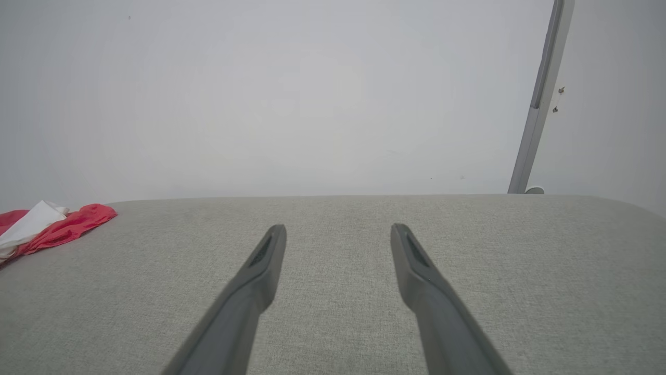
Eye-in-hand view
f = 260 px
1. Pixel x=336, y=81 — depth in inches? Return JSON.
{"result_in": 19.5}
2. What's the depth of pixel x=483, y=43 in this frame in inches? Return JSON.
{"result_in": 17.2}
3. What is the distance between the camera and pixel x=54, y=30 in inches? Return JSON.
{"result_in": 19.7}
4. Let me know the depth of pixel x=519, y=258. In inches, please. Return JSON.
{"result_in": 10.5}
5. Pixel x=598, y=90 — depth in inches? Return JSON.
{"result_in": 18.3}
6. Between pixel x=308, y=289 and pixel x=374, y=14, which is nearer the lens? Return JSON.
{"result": "pixel x=308, y=289"}
